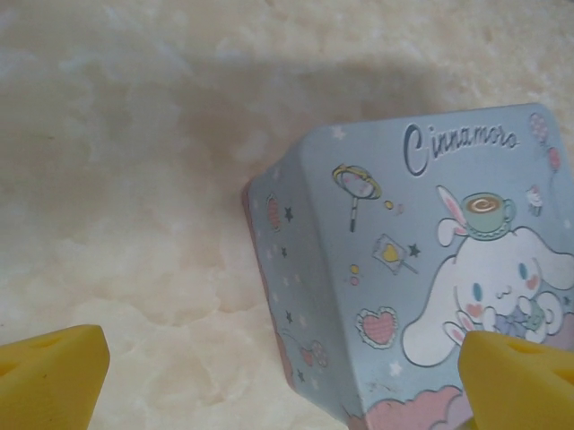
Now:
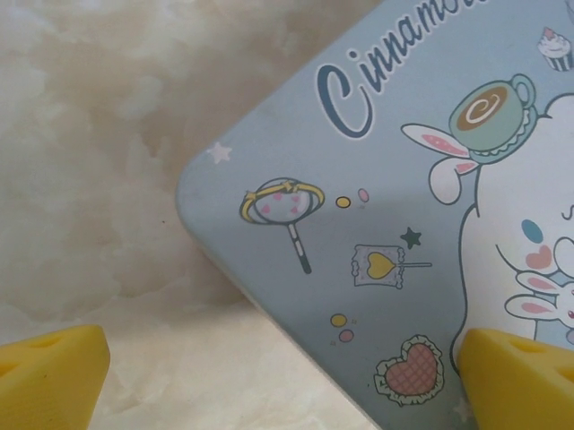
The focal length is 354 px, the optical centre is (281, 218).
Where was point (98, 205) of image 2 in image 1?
[210, 232]
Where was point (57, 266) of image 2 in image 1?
[174, 279]
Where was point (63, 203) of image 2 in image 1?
[183, 226]
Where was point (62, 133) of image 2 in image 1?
[188, 165]
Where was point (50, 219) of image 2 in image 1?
[172, 237]
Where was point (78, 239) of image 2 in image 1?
[192, 258]
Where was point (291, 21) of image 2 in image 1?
[364, 109]
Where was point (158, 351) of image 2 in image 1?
[243, 359]
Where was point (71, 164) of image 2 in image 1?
[193, 193]
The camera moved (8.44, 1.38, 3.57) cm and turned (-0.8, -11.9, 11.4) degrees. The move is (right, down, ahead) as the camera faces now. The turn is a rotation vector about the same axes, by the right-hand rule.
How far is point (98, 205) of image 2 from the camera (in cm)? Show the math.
Same point in image 1: (210, 232)
Lens distortion: small
Corrected for the turn = (210, 232) rotated by (0.8, 11.9, -11.4) degrees = (288, 233)
Disparity in x = 288 − 98 = 190 px
Pixels from centre = 288 − 281 = 7 px
Depth = (focal length × move right − pixels from centre × move ahead) ÷ disparity = (354 × 8.44 − 7 × 3.57) ÷ 190 = (2987.76 − 24.99) ÷ 190 = 2962.77 ÷ 190 = 15.6 cm
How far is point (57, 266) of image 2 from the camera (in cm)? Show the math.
Same point in image 1: (174, 279)
Lens distortion: small
Corrected for the turn = (174, 279) rotated by (0.8, 11.9, -11.4) degrees = (263, 284)
Disparity in x = 263 − 57 = 206 px
Pixels from centre = 263 − 281 = -18 px
Depth = (focal length × move right − pixels from centre × move ahead) ÷ disparity = (354 × 8.44 − (-18) × 3.57) ÷ 206 = (2987.76 − (-64.26)) ÷ 206 = 3052.02 ÷ 206 = 14.8 cm
